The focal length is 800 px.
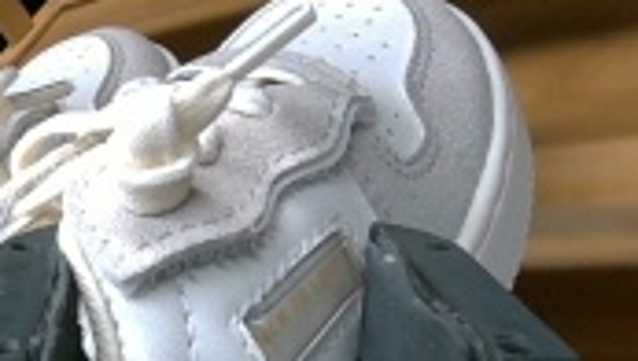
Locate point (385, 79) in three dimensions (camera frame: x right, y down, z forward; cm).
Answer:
(1.1, -1.8, 14.9)

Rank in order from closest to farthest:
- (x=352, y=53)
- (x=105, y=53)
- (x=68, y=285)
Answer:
(x=68, y=285) → (x=352, y=53) → (x=105, y=53)

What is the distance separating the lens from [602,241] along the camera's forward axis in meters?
0.425

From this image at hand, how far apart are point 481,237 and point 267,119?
0.127ft

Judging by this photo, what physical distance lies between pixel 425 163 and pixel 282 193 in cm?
3.7

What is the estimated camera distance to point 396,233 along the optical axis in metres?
0.100

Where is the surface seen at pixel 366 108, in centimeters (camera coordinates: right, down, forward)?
(0.7, -1.2, 13.7)

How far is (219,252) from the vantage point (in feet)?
0.306

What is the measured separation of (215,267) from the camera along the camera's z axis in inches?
3.65

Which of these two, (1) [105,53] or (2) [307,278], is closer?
(2) [307,278]

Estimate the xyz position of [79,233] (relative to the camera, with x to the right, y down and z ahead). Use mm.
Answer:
(-28, 6, 92)

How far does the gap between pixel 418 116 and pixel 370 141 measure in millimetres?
14

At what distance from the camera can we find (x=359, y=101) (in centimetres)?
13.7

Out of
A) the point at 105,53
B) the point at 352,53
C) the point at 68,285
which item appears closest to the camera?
the point at 68,285

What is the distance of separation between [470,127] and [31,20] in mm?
367

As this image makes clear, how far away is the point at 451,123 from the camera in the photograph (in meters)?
0.145

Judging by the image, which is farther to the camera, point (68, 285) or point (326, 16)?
point (326, 16)

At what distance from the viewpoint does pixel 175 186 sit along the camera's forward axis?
0.093 metres

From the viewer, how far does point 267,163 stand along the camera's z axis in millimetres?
108

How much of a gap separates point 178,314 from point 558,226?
379 mm

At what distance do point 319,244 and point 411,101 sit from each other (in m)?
0.048

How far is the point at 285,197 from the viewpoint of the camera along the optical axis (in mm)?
106

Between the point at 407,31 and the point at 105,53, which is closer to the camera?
the point at 407,31
